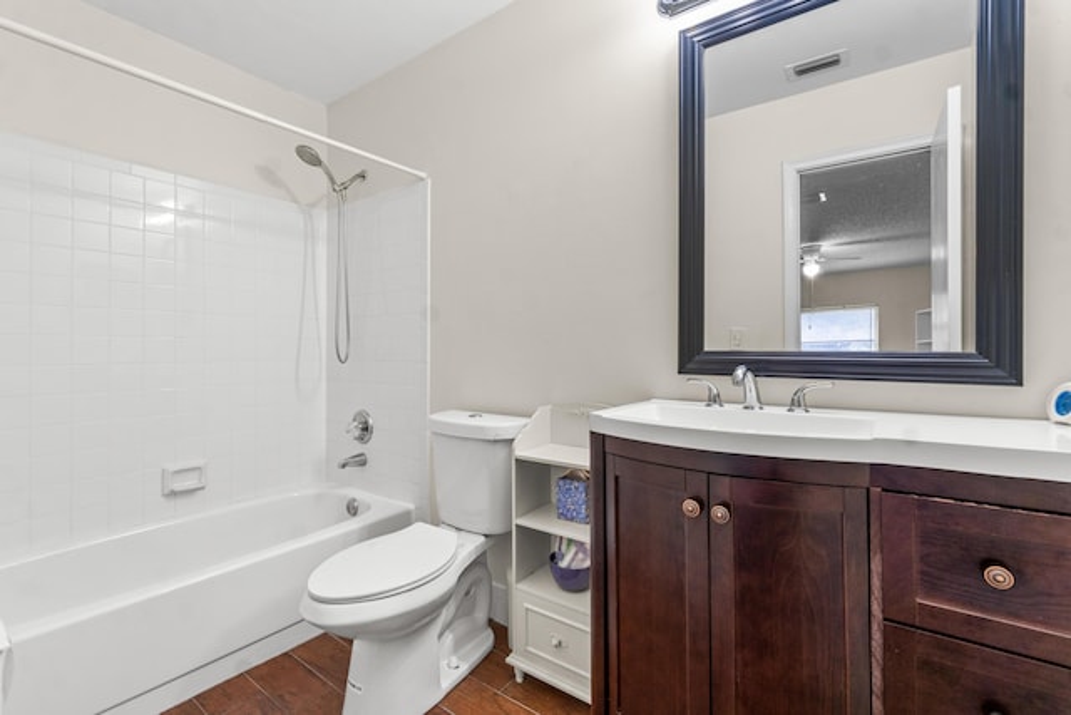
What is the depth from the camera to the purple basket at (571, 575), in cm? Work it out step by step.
Edge pixels: (550, 567), (589, 585)
Real span across the view ≈ 13.6 cm
Span in pixels = √((589 - 550)² + (585 - 567)²) = 43 px
Focal length ≈ 490 px
Depth = focal length × real span / span in pixels = 490 × 13.6 / 43 = 155.0 cm
